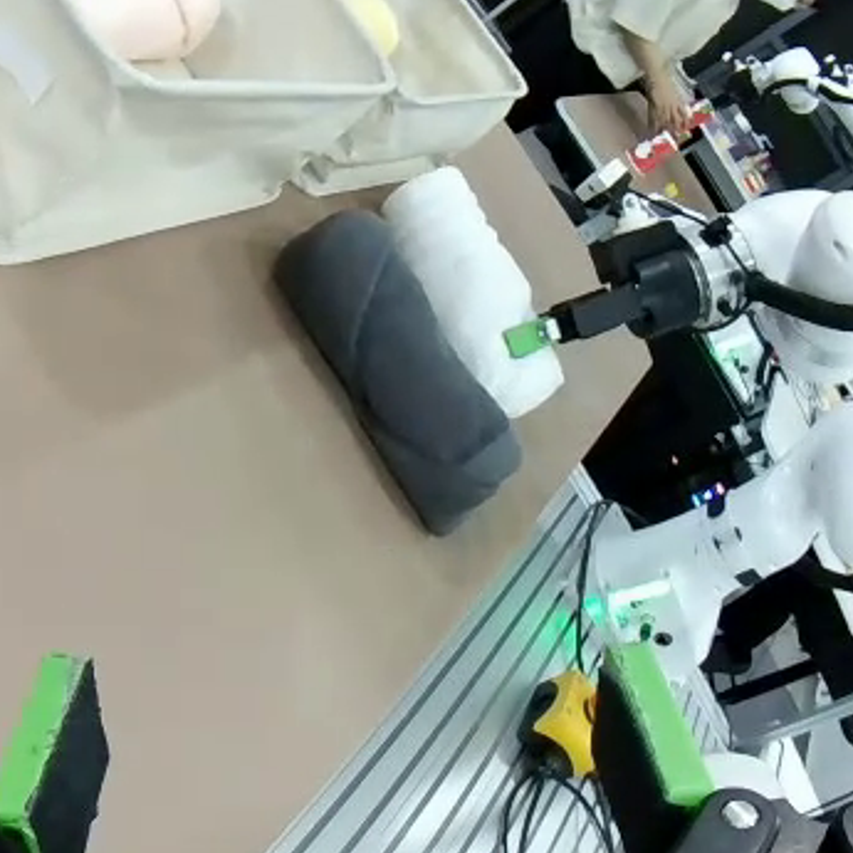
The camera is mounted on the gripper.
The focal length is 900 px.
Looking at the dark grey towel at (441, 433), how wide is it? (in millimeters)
approximately 71 mm
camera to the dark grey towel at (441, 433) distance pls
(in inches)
approximately 22.2 in
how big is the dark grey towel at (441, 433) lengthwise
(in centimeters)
approximately 20.8 cm
